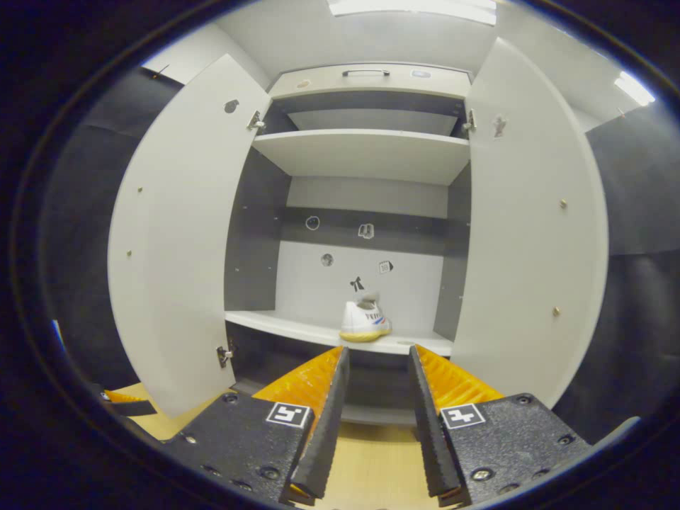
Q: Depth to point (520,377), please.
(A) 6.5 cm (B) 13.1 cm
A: (B) 13.1 cm
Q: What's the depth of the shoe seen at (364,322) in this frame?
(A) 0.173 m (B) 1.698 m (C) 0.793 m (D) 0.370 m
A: (D) 0.370 m
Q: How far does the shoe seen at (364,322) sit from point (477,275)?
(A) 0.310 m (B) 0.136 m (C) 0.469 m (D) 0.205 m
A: (D) 0.205 m
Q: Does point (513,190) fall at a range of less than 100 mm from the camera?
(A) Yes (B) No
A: (B) No
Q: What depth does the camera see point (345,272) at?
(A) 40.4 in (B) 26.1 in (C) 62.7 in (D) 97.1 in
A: (B) 26.1 in
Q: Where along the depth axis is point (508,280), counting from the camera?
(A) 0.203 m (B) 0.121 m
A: (A) 0.203 m
